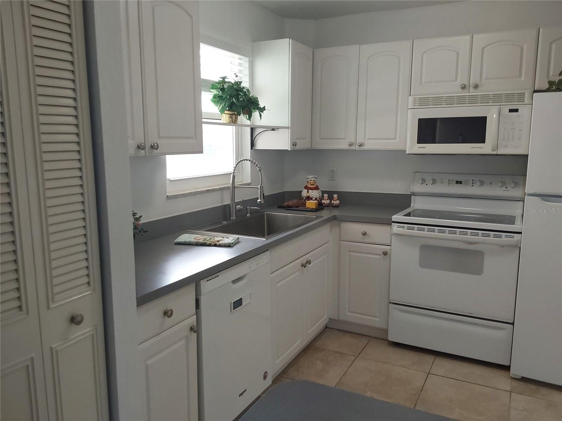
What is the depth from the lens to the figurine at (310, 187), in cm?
376.1
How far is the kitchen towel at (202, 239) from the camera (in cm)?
240.2
